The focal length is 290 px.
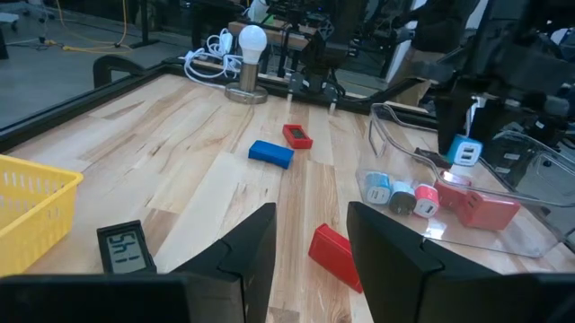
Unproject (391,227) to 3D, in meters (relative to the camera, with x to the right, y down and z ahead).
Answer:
(0.028, 0.018, 0.081)

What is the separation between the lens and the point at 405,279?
66 mm

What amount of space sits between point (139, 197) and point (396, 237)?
1.016ft

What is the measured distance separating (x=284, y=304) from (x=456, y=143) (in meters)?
0.27

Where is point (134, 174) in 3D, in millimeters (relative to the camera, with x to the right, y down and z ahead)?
(-188, 13, 350)

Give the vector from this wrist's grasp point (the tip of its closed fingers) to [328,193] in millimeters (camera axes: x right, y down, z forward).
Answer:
(43, 21, 287)

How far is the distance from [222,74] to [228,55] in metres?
0.05

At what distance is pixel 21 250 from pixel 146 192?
0.13 meters

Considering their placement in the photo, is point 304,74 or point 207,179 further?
point 304,74

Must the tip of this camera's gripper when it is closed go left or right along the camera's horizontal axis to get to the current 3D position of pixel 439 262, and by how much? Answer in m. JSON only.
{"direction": "right", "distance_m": 0.022}

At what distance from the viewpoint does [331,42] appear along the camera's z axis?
628mm

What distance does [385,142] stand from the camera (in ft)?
1.13

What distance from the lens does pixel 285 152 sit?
44.0 centimetres

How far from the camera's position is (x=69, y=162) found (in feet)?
1.13

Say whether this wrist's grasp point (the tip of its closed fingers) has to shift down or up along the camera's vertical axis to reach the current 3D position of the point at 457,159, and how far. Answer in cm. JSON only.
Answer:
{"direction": "up", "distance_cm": 2.5}

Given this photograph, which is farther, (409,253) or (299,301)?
(299,301)

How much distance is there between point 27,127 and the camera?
368 mm

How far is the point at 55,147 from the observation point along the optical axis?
36.5 centimetres

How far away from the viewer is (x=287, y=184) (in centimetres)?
39.6

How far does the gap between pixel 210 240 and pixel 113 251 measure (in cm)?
8.3

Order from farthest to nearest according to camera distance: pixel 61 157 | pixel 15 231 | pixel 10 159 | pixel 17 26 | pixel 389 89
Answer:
pixel 17 26 > pixel 389 89 > pixel 61 157 > pixel 10 159 > pixel 15 231

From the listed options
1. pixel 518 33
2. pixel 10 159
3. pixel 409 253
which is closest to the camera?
pixel 409 253

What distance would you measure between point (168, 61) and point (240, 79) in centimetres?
21.9

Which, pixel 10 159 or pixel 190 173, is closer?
pixel 10 159

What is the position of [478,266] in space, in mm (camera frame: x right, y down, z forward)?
(40, 22, 61)

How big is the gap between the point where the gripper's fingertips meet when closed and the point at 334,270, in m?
0.19

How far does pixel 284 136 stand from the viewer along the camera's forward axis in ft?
1.73
